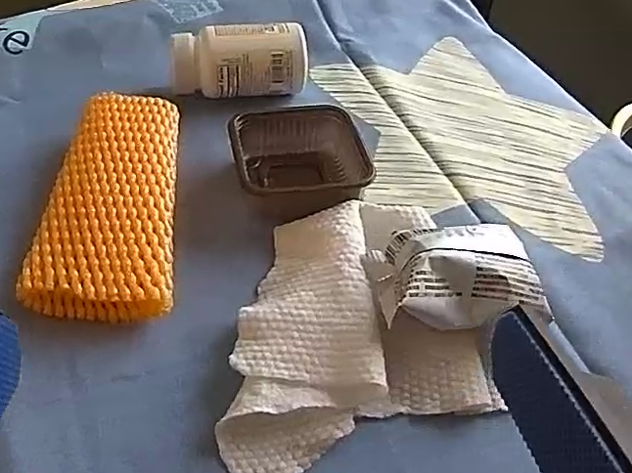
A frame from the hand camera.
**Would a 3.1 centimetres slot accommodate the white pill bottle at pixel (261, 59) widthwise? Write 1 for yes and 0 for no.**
0

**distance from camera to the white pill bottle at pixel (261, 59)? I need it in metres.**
0.365 metres.

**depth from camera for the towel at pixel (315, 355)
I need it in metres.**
0.228 metres.

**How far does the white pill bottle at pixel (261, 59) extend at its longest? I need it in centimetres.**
8.3 centimetres.

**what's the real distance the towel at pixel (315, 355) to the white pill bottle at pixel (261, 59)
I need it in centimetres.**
19.6 centimetres.

